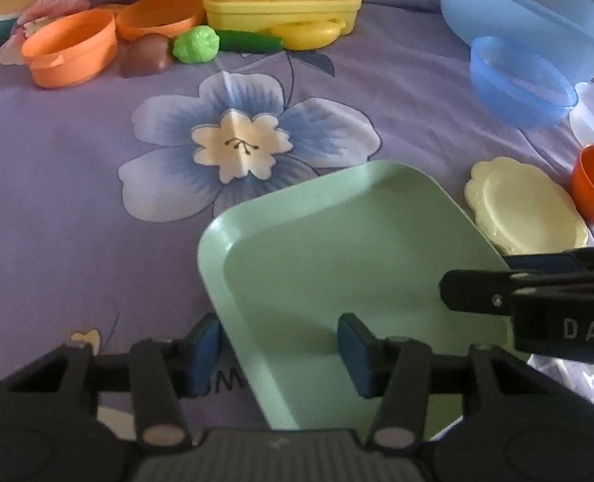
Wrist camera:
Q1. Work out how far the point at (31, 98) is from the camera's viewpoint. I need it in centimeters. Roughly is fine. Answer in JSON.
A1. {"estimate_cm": 27}

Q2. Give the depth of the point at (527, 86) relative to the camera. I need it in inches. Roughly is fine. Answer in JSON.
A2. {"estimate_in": 13}

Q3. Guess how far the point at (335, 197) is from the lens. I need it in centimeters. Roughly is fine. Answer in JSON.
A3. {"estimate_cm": 20}

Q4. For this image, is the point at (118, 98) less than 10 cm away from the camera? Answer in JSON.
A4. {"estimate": false}

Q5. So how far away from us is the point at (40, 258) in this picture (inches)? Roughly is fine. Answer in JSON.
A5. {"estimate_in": 7}

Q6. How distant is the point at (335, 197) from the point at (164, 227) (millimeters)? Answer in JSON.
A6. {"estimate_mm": 94}

